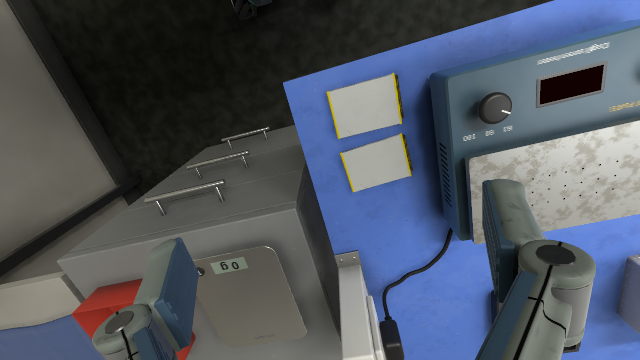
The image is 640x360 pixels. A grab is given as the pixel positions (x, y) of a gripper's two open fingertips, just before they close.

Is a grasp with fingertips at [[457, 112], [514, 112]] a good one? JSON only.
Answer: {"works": true}

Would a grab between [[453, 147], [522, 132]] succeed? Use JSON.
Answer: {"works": false, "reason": "misses"}

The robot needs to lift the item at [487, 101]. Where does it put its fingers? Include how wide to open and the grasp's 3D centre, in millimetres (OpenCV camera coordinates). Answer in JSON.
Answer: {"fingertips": [[474, 131], [501, 79]], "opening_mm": 52, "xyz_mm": [165, -73, 283]}

